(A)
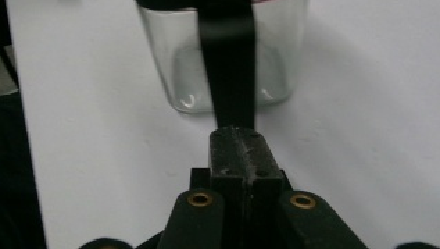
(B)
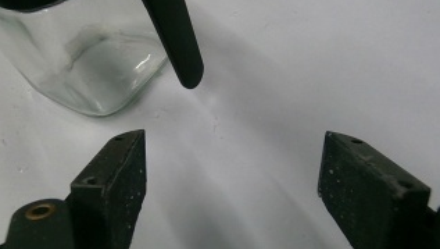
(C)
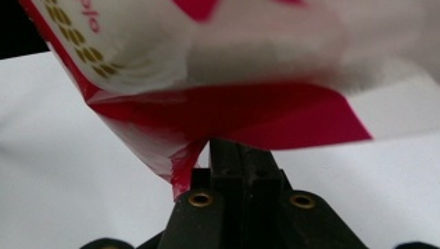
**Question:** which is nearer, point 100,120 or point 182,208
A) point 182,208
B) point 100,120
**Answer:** A)

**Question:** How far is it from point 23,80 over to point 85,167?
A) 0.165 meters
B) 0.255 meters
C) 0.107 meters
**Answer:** A)

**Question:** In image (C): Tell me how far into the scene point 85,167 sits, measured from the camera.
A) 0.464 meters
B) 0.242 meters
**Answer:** B)

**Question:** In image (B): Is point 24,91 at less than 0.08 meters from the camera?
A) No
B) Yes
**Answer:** A)

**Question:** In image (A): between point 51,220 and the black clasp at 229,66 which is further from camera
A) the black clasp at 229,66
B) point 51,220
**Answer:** B)

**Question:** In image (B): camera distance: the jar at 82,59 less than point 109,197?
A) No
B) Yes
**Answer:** A)

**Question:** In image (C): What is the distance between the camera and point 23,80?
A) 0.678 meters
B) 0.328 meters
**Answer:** B)

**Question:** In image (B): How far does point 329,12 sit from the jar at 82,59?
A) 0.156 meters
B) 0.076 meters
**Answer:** A)

